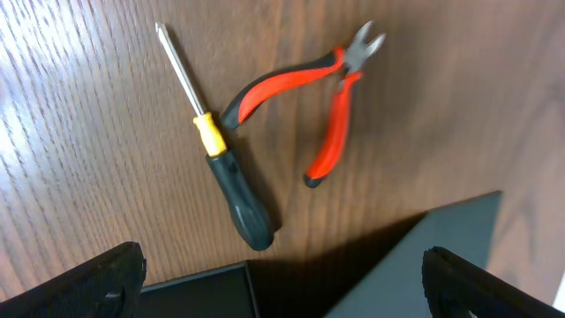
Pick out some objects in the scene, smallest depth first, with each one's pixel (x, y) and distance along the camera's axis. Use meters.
1. red black pliers: [245, 102]; 0.162 m
2. black yellow screwdriver: [251, 219]; 0.181 m

